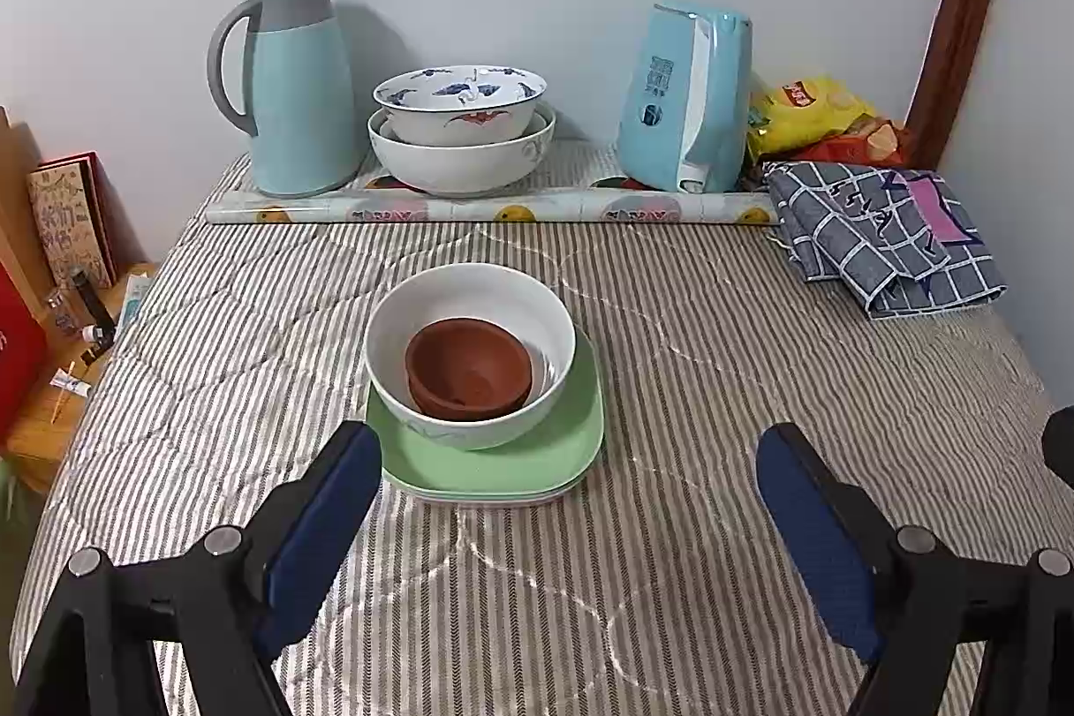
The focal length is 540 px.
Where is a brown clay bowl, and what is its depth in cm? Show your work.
Position in the image: (469, 366)
Opposite edges: (406, 376), (533, 363)
Size in the image = √((533 - 406)² + (376 - 363)²) = 128 px
Physical size ≈ 7.2 cm
Depth = focal length × physical size / size in the image = 540 × 7.2 / 128 = 30.4 cm
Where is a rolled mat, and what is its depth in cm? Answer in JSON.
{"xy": [489, 205], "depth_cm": 50.9}
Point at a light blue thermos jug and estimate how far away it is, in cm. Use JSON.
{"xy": [294, 83], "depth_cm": 45.9}
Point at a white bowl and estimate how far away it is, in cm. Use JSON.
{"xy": [480, 292], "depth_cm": 34.7}
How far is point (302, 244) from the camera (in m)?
0.47
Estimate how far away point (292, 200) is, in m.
0.49
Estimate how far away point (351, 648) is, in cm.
22.2
